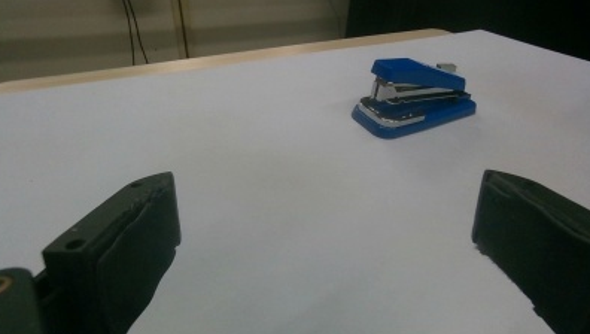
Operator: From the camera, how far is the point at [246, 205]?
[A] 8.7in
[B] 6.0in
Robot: A
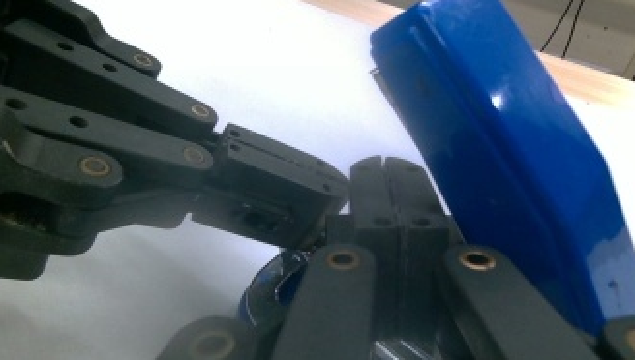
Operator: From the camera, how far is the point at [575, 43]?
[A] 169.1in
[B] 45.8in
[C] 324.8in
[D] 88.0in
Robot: B
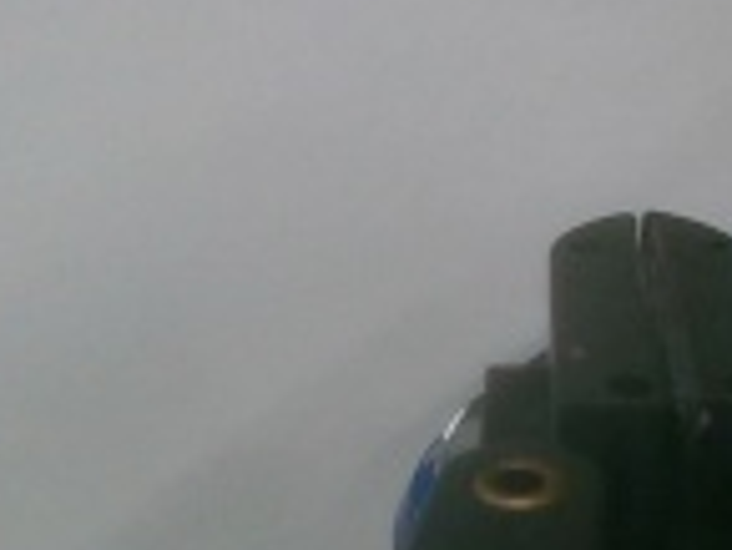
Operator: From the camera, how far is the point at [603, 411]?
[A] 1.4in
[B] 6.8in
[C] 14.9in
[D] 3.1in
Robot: D
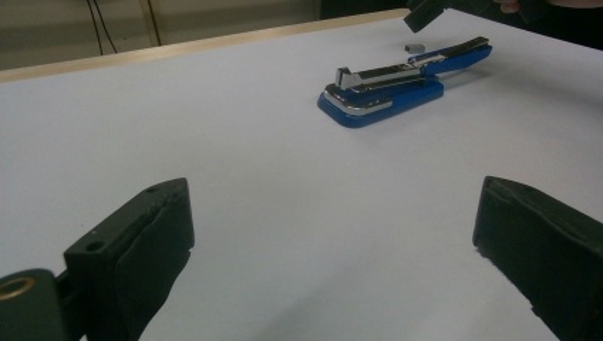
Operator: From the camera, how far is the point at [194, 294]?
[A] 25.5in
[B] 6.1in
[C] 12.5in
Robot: B
